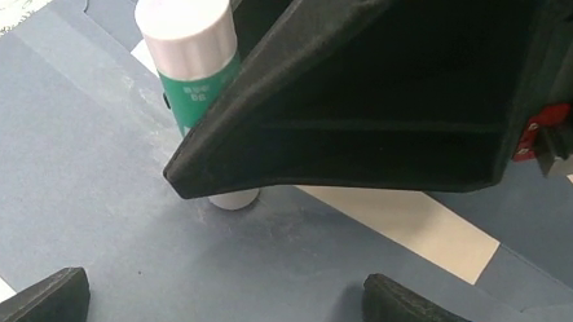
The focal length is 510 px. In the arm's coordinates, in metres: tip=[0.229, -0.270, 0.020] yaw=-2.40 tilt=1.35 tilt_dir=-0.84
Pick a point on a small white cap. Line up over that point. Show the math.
Small white cap: at (183, 13)
Going straight down, the gripper lands at: (223, 289)
Gap right in the picture ≈ -0.011 m
Gap up in the picture ≈ 0.032 m
Picture right, in the arm's axes = (cos(yaw), sin(yaw)) = (cos(-2.40), sin(-2.40)) = (-0.737, -0.675)
Picture up, in the arm's axes = (-sin(yaw), cos(yaw)) = (0.675, -0.737)
Move = gap right × picture right + gap up × picture up = -0.011 × (-0.737, -0.675) + 0.032 × (0.675, -0.737) = (0.030, -0.016) m
Target = tip + move = (0.229, -0.270) + (0.030, -0.016) = (0.259, -0.286) m
Distance to move = √(0.030² + (-0.016)²) = 0.034 m
Already lined up (within 0.02 m)? 0.034 ≥ 0.02, so no
